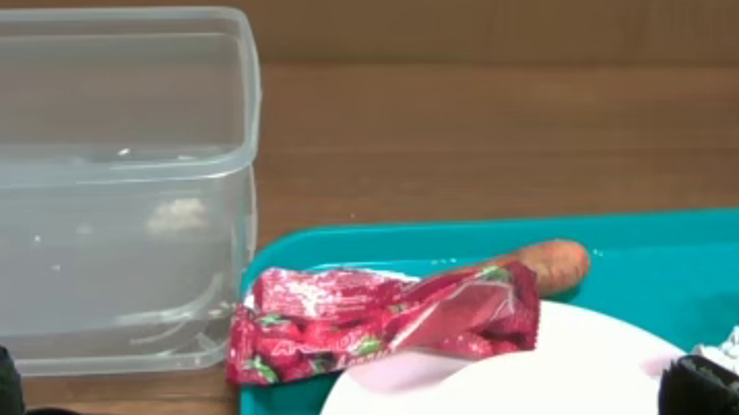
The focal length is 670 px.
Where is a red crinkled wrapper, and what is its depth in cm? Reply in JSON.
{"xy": [320, 321], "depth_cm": 28.1}
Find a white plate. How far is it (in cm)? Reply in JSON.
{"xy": [384, 389], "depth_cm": 27.9}
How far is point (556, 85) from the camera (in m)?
0.594
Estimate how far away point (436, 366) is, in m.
0.295
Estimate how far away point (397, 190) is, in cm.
43.9
